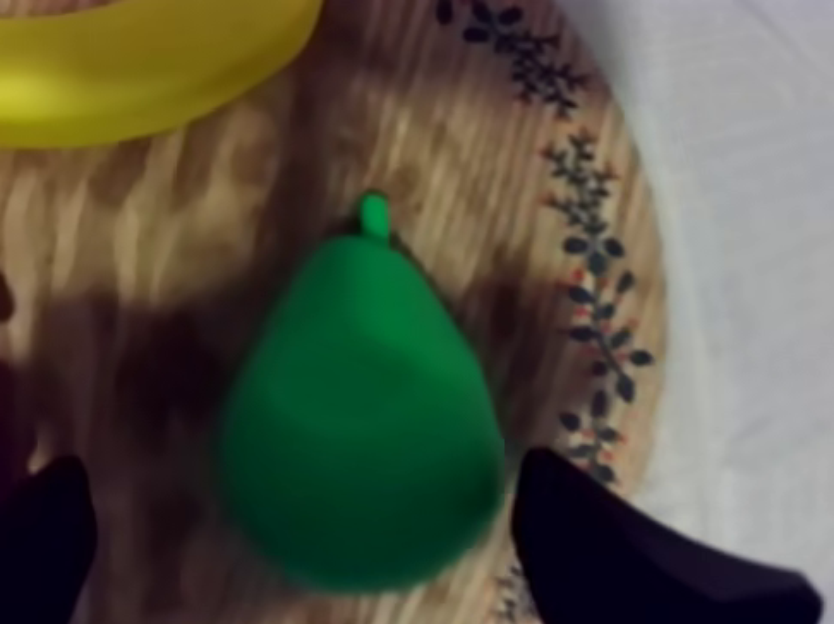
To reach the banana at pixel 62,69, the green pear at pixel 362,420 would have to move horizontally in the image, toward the left.
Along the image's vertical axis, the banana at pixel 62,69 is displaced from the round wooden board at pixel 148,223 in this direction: up.
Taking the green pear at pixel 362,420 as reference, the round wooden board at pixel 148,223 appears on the left side in the photo.
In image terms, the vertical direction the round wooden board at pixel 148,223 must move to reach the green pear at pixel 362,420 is down.
